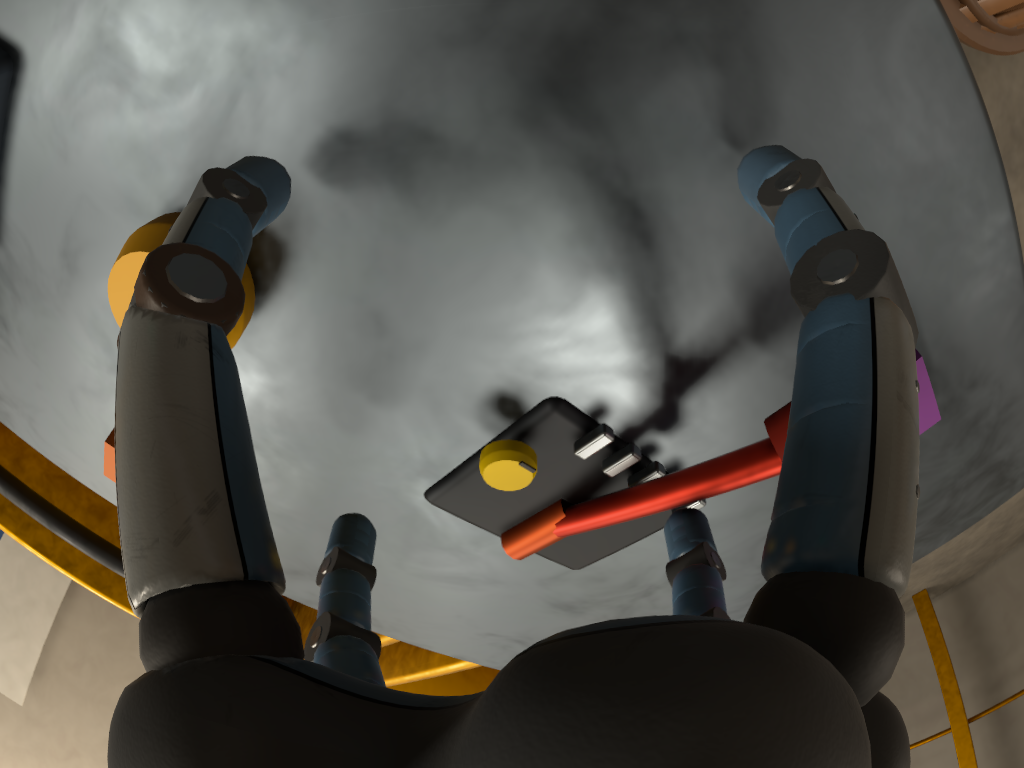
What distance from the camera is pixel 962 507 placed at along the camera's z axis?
0.931 feet

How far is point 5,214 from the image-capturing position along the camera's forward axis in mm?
144

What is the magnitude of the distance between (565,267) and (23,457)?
213.9cm

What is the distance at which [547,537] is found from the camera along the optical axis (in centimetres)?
25.7

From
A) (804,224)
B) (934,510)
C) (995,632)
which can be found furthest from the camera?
(995,632)

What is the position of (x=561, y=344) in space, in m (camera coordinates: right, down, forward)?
(0.020, -0.016, 0.194)

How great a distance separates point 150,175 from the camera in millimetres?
144

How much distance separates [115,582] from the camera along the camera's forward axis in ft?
4.04

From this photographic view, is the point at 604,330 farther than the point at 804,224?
Yes

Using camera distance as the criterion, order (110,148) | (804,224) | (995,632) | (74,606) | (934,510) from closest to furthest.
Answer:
1. (804,224)
2. (110,148)
3. (934,510)
4. (995,632)
5. (74,606)

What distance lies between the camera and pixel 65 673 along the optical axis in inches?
108.38

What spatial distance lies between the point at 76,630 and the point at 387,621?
5.65m

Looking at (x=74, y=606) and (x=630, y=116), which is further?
(x=74, y=606)

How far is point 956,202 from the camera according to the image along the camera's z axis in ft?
0.44

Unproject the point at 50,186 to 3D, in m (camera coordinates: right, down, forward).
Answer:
(-0.215, -0.092, 0.139)

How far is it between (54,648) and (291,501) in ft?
18.95

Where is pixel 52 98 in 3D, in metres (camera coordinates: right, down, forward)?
(-0.195, -0.121, 0.113)

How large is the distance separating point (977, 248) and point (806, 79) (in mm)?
127

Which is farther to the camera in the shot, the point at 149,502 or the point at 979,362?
the point at 979,362

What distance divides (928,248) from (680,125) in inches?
5.07

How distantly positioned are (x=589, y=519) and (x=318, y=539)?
0.639 feet

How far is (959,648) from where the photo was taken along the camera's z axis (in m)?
2.39

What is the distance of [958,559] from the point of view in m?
2.34
